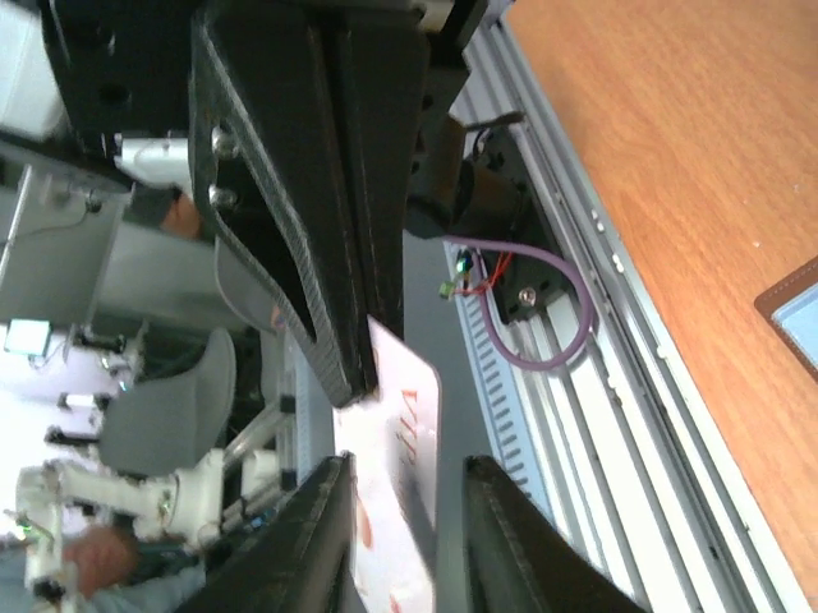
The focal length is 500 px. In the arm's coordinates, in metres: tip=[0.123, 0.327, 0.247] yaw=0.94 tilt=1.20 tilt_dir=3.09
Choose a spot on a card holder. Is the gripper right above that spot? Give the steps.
Card holder: at (787, 305)
Going straight down, the gripper lands at: (408, 480)
Gap right in the picture ~ 0.005 m
Gap up in the picture ~ 0.097 m
Picture right, in the arm's axes = (cos(yaw), sin(yaw)) = (cos(0.94), sin(0.94)) = (0.590, 0.808)
Picture up, in the arm's axes = (-sin(yaw), cos(yaw)) = (-0.808, 0.590)
Move = gap right * picture right + gap up * picture up = 0.005 * (0.590, 0.808) + 0.097 * (-0.808, 0.590) = (-0.075, 0.061) m
Goal = tip + move = (0.123, 0.327) + (-0.075, 0.061) = (0.048, 0.388) m
Length of the move = sqrt((-0.075)**2 + 0.061**2) = 0.097 m
Lined up (within 0.02 m)? 0.097 >= 0.02, so no
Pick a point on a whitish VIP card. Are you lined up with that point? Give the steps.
Whitish VIP card: at (390, 428)
Going straight down, the gripper lands at: (408, 480)
Gap right in the picture ~ -0.003 m
Gap up in the picture ~ 0.010 m
Picture right, in the arm's axes = (cos(yaw), sin(yaw)) = (cos(0.94), sin(0.94)) = (0.590, 0.808)
Picture up, in the arm's axes = (-sin(yaw), cos(yaw)) = (-0.808, 0.590)
Move = gap right * picture right + gap up * picture up = -0.003 * (0.590, 0.808) + 0.010 * (-0.808, 0.590) = (-0.010, 0.003) m
Goal = tip + move = (0.123, 0.327) + (-0.010, 0.003) = (0.113, 0.330) m
Length of the move = sqrt((-0.010)**2 + 0.003**2) = 0.010 m
Lined up (within 0.02 m)? 0.010 < 0.02, so yes
